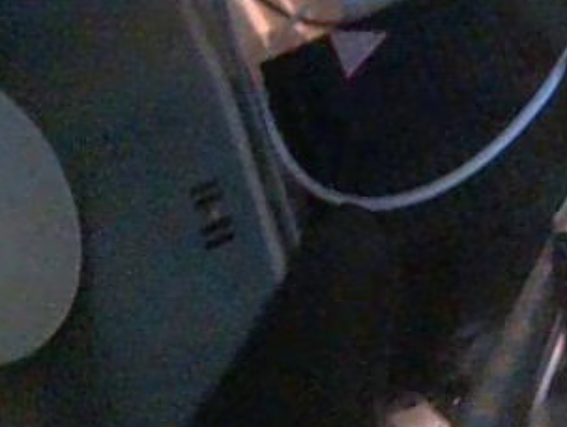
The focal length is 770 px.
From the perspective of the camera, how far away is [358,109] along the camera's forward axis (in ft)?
1.74

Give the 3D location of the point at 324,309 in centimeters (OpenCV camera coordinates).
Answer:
(0.4, 1.0, 7.9)

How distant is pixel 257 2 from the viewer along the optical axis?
1.954 feet

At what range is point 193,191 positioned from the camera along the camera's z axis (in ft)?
1.50

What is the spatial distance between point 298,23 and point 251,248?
20.7 cm

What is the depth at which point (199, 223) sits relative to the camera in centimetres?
44.9

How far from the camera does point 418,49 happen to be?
0.53m

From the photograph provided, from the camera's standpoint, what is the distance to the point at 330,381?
70mm

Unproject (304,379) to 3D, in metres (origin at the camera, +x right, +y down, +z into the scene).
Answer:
(0.002, 0.015, 0.070)

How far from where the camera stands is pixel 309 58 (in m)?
0.55

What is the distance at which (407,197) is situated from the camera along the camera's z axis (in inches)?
18.16

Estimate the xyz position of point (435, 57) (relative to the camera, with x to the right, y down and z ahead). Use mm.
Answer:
(106, -110, 524)

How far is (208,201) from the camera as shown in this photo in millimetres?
453
